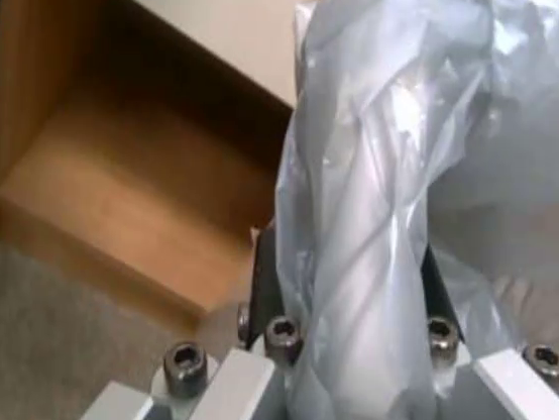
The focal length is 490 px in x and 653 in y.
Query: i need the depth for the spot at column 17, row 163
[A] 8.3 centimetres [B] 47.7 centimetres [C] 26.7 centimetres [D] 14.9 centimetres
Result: B
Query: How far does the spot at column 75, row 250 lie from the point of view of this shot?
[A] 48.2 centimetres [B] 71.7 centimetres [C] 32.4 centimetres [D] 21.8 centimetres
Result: A
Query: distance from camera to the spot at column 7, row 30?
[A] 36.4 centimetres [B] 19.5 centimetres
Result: A
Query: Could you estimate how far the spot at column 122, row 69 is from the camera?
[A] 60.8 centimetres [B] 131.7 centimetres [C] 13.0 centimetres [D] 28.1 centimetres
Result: A
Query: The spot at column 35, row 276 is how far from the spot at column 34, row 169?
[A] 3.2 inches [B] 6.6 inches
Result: A
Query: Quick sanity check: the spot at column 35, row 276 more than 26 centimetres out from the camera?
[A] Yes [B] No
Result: A
